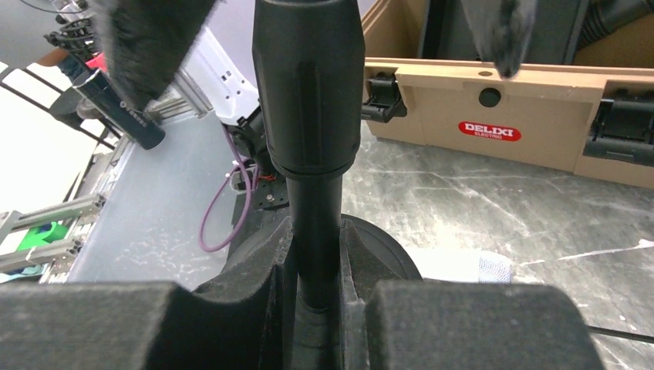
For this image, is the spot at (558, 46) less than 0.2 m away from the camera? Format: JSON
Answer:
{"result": false}
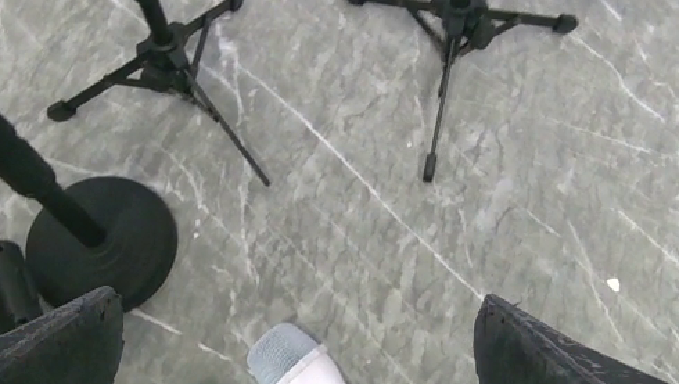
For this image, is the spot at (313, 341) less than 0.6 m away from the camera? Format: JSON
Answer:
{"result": true}
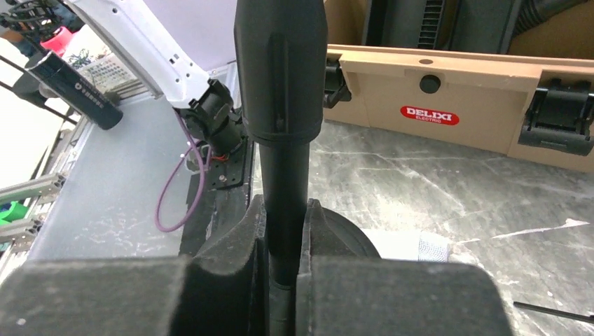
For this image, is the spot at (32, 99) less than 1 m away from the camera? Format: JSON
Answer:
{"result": false}
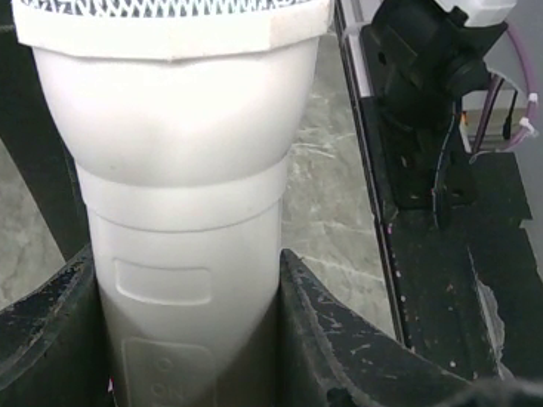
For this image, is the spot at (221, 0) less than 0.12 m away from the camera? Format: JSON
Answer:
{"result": true}
